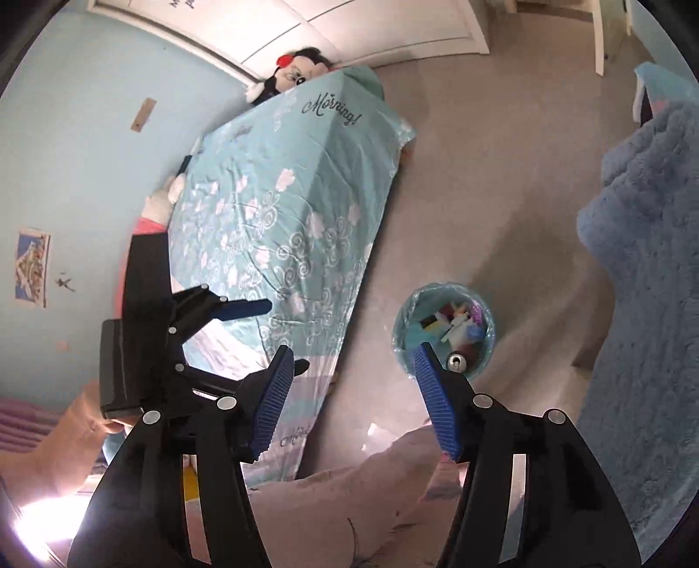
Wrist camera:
### Identify the one closer to the camera: the point at (475, 410) or the point at (434, 333).
1) the point at (475, 410) 2) the point at (434, 333)
1

### Give an estimate of the distance between the point at (552, 302) and the point at (334, 64).
1) 157.9 centimetres 2) 736.3 centimetres 3) 341.0 centimetres
1

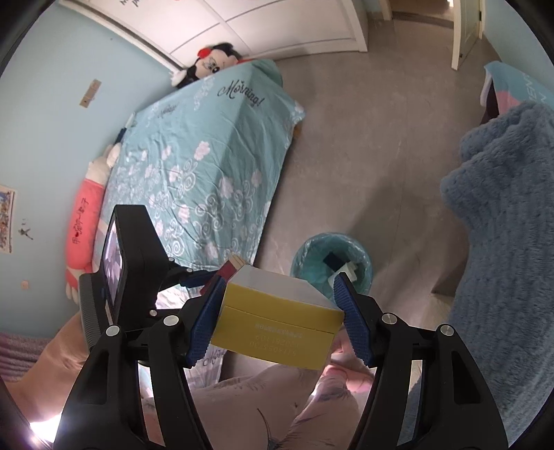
### Give an estimate of the distance between the point at (315, 50) and the point at (190, 141).
1) 98.3 centimetres 2) 49.8 centimetres
1

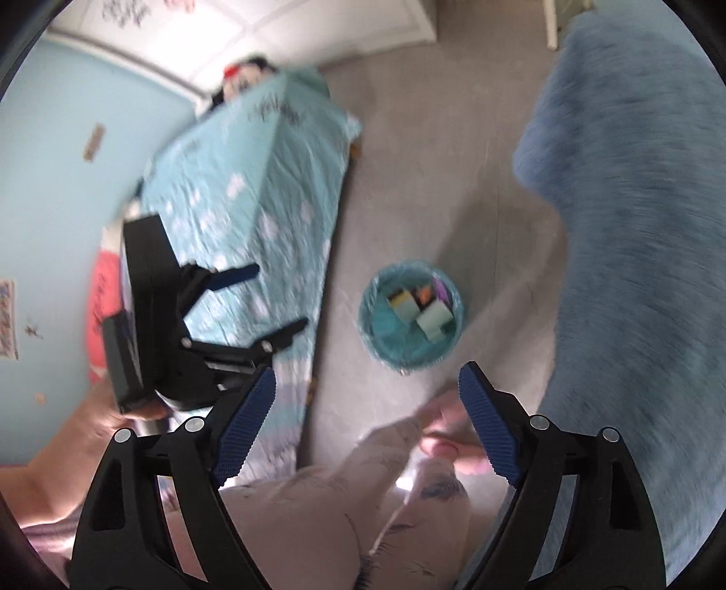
### Give an estimate of the distance between the point at (526, 262) and the point at (391, 261).
1) 39.0 centimetres 2) 17.8 centimetres
1

